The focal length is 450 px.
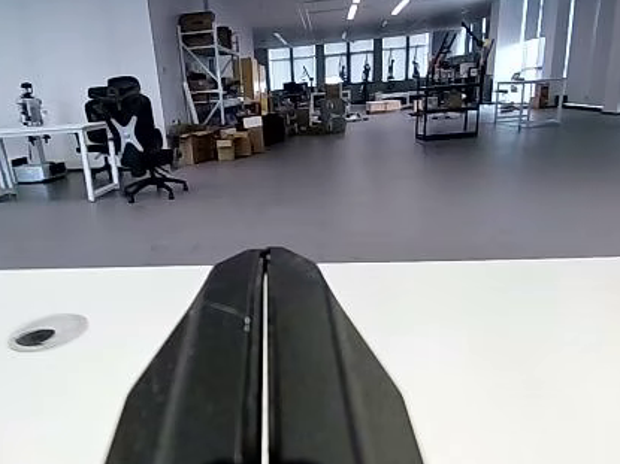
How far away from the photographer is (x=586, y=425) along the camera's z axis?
0.788 feet

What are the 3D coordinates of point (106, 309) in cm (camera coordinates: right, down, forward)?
(-17.2, 6.6, 37.1)

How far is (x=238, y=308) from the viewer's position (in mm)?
71

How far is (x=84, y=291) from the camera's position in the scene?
0.40 metres

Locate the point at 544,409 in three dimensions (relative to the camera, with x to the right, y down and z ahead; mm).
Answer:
(123, 94, 251)

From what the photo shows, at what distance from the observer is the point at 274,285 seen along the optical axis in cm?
7.7

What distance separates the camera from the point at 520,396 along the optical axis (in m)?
0.26

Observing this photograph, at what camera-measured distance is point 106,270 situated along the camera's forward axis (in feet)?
1.47

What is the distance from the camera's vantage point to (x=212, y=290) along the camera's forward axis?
7.5 cm

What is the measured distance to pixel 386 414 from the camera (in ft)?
0.20

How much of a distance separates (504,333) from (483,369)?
46mm

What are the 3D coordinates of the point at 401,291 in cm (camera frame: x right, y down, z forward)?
(7.4, 4.9, 38.3)

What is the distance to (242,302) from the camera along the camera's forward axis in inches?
2.87
